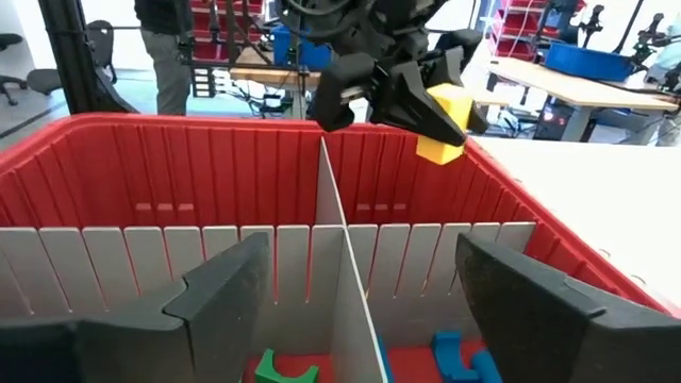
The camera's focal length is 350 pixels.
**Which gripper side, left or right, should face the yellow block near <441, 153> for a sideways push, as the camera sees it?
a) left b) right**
b)

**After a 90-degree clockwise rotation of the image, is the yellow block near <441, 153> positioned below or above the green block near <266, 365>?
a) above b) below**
b)

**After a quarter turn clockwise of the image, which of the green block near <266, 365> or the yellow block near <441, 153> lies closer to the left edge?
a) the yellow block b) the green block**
b)

